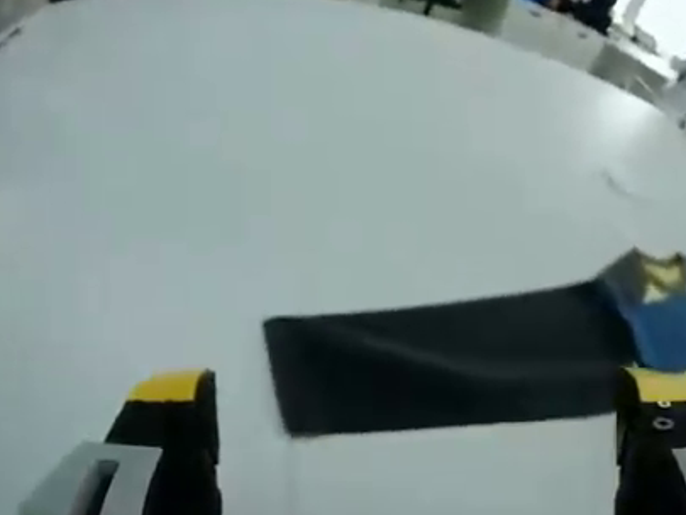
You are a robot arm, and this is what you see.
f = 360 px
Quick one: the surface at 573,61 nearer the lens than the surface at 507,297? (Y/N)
N
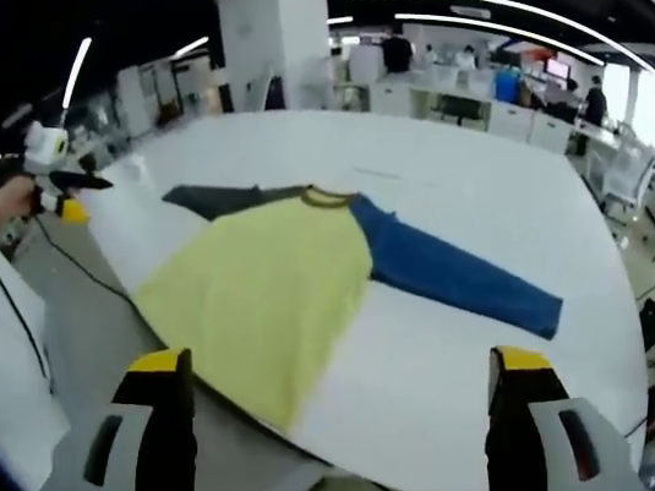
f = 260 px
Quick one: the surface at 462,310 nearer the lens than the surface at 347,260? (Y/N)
Y
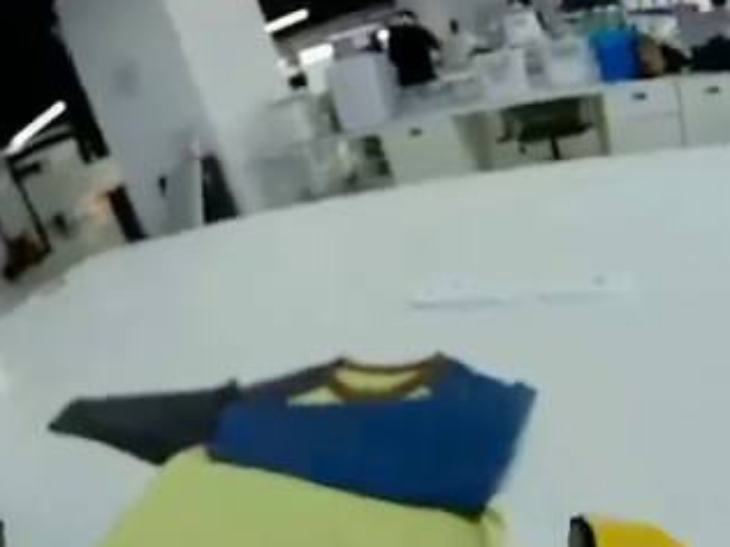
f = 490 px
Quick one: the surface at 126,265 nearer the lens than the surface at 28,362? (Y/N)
N
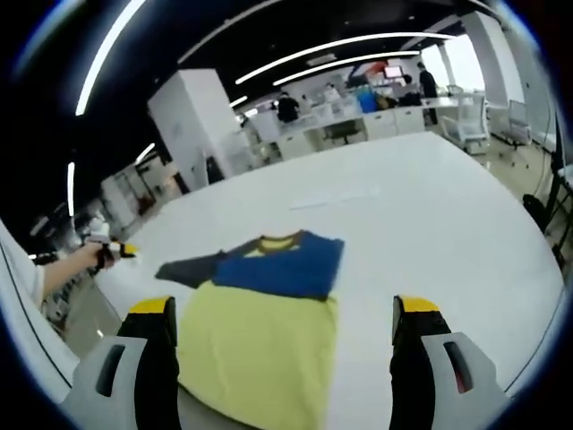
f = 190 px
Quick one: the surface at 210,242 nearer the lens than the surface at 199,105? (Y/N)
Y
